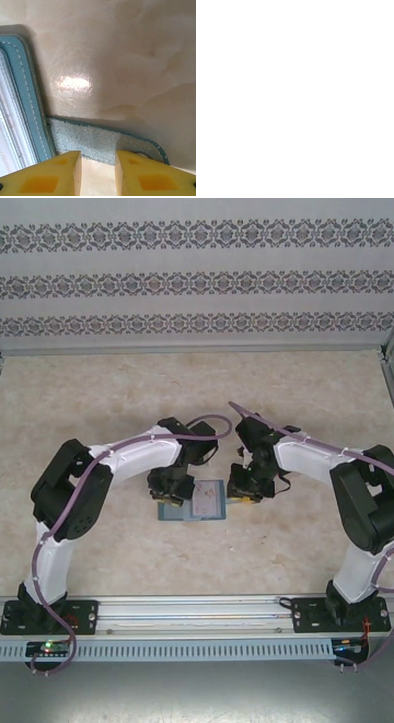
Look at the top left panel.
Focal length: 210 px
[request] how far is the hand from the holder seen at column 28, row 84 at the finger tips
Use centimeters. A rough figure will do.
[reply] Roughly 5 centimeters.
